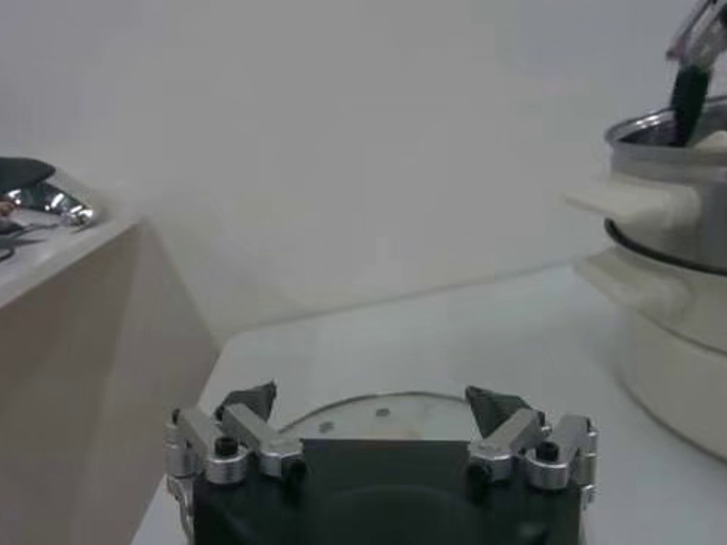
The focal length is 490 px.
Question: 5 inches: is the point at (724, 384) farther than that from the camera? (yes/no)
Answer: yes

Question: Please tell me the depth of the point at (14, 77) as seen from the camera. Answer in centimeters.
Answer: approx. 59.2 centimeters

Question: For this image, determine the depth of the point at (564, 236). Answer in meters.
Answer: approx. 0.681 meters

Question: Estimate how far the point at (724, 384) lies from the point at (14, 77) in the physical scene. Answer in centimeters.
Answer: approx. 78.6 centimeters

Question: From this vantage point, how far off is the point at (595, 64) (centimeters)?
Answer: approx. 60.4 centimeters

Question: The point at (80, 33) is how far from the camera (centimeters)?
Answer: approx. 57.7 centimeters

